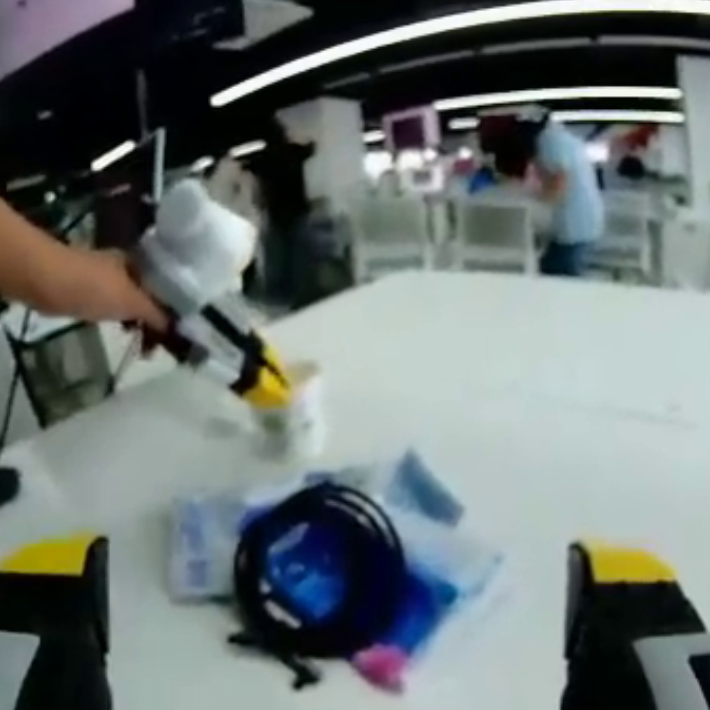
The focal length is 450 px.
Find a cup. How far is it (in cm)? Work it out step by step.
Position in the image: (293, 430)
Edges: (258, 410), (323, 410)
Size in pixels = 323 − 258 = 65 px
Physical size ≈ 6.2 cm
Distance = focal length × physical size / size in pixels = 450 × 6.2 / 65 = 42.9 cm
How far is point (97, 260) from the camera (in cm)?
27.8
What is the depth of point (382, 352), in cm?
65.9
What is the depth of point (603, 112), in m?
4.12
